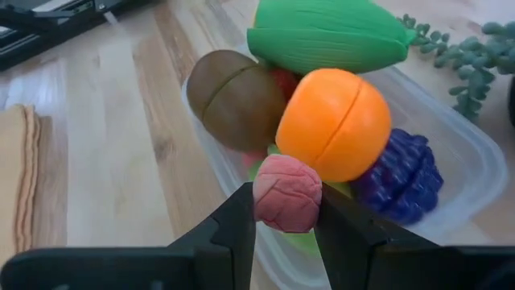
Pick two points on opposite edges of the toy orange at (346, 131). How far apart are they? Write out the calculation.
Actual size ≈ 4.5 cm
Edge pixels: (293, 96), (379, 153)
Size in pixels = √((379 − 293)² + (153 − 96)²) = 103 px
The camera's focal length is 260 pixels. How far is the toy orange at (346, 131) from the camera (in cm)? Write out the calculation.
Depth = focal length × actual size ÷ size in pixels = 260 × 4.5 ÷ 103 = 11.4 cm
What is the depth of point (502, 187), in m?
0.159
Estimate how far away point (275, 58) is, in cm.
15.5
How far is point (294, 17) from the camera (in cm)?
14.2
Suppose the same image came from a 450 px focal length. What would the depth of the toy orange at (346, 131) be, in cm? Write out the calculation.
Depth = focal length × actual size ÷ size in pixels = 450 × 4.5 ÷ 103 = 19.7 cm
